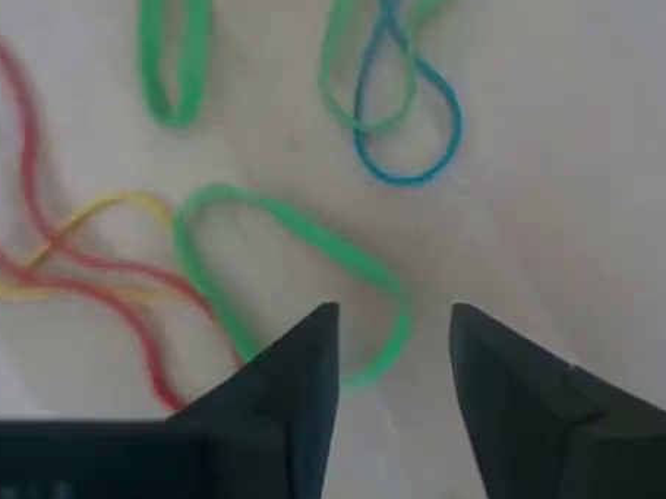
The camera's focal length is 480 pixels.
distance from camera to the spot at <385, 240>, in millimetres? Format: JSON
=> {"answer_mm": 125}
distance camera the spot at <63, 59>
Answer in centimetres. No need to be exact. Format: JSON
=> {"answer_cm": 13}
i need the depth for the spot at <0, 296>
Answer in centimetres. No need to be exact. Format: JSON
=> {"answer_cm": 14}
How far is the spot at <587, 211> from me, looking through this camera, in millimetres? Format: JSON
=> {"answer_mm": 117}
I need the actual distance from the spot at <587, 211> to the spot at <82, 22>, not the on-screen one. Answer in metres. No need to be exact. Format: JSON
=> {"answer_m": 0.14}
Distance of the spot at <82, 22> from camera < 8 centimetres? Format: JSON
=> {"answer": false}
